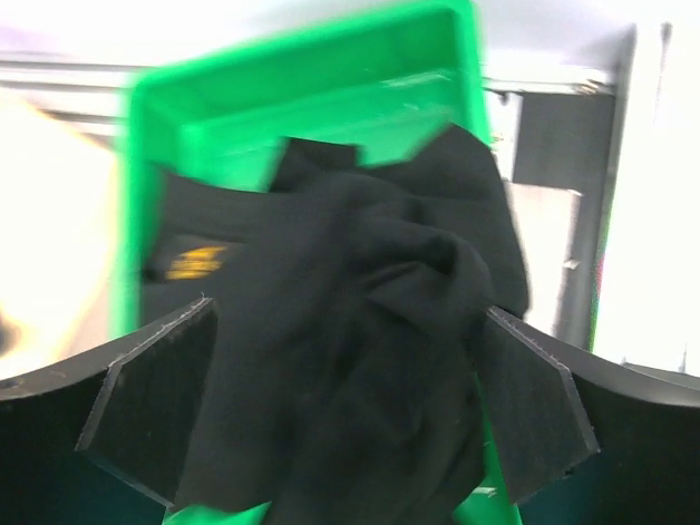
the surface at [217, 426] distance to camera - 20 cm
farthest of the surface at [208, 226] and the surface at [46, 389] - The surface at [208, 226]
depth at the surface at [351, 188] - 20 cm
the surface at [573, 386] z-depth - 8 cm
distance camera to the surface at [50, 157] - 41 cm
